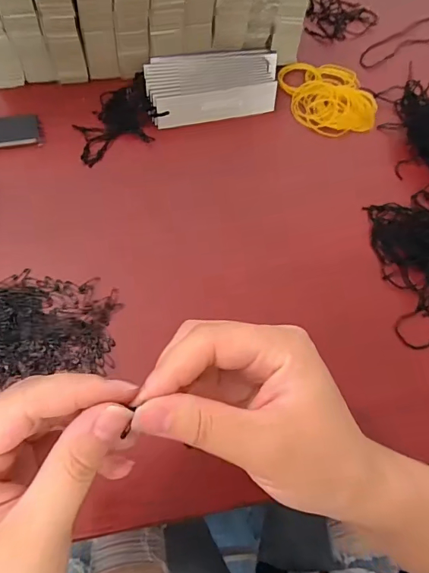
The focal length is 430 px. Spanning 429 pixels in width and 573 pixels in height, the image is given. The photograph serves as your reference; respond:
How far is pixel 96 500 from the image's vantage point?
0.929 ft

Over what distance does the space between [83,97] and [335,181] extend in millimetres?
281

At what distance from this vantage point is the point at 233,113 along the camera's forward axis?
452mm

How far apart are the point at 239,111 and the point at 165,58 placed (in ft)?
0.320

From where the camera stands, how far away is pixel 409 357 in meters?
0.364

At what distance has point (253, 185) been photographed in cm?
44.3

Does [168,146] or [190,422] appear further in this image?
[168,146]

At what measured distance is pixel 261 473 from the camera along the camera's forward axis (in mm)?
175

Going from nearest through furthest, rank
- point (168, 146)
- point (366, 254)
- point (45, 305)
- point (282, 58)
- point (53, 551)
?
point (53, 551), point (45, 305), point (366, 254), point (168, 146), point (282, 58)

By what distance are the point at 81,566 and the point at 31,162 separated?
0.420 meters

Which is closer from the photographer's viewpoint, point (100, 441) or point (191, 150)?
point (100, 441)

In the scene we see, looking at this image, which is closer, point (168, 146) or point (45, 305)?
point (45, 305)

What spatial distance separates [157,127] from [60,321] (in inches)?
8.89

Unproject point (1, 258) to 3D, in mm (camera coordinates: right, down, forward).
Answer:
(-181, -24, 360)

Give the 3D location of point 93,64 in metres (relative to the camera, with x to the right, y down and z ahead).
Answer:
(-0.128, -0.234, 0.450)

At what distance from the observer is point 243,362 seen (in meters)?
0.185

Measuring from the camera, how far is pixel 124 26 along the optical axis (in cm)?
42.2

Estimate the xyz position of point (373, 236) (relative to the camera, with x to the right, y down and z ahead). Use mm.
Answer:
(146, -46, 403)

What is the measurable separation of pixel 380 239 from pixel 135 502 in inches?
11.79

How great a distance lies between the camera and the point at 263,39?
0.491 m

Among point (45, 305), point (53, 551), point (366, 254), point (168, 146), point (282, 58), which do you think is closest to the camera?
point (53, 551)

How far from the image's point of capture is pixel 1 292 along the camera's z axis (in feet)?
1.120

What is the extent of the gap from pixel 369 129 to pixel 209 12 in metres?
0.202
